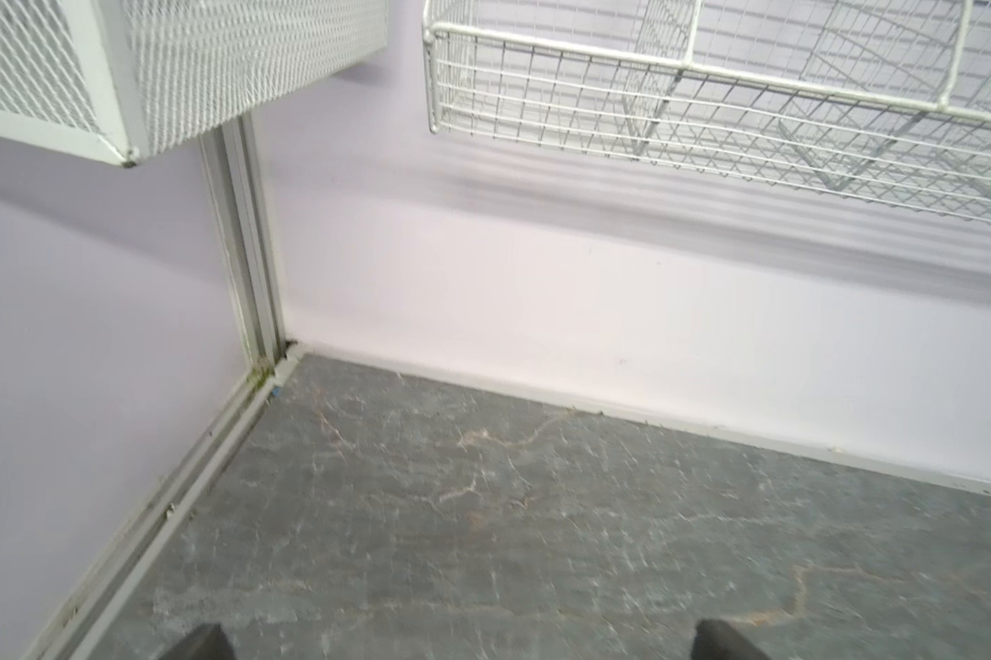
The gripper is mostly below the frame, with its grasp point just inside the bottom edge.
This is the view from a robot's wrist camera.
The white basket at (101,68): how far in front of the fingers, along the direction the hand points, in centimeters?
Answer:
8.6 centimeters in the pointing direction.
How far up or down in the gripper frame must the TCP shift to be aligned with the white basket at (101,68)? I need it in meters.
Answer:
It's 0.103 meters up.
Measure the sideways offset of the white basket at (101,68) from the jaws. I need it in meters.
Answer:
0.092 meters to the left.
